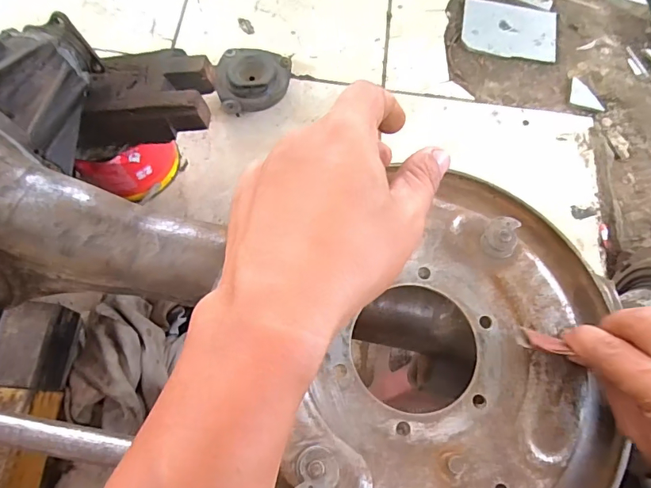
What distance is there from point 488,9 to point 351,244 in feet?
3.070

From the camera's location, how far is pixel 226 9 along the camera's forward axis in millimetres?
882

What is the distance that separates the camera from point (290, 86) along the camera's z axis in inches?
32.77

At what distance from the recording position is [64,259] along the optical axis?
0.366 metres

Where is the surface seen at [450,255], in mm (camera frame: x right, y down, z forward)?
(99, 9, 358)

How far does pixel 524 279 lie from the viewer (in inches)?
13.67

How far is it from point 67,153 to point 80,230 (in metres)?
0.203

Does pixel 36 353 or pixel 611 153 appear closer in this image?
pixel 36 353

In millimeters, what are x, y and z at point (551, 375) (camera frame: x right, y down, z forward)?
(160, 93, 320)

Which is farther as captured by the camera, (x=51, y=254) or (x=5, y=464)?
(x=5, y=464)

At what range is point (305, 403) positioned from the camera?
31.4cm

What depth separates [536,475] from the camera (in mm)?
299

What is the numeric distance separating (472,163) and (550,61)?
28.3 cm

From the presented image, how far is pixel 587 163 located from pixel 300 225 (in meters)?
0.818

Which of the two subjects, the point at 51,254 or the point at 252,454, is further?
the point at 51,254

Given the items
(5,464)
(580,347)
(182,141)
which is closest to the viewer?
(580,347)

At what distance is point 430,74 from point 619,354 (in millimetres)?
716

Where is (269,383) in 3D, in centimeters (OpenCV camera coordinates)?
(-1.9, 4.6, 14.9)

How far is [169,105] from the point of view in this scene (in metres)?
0.554

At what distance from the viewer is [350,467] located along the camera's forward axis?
29.8 cm

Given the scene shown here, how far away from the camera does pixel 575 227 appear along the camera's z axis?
0.774 meters

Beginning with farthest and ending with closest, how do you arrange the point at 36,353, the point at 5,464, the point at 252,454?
the point at 36,353, the point at 5,464, the point at 252,454

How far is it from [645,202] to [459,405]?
0.702m
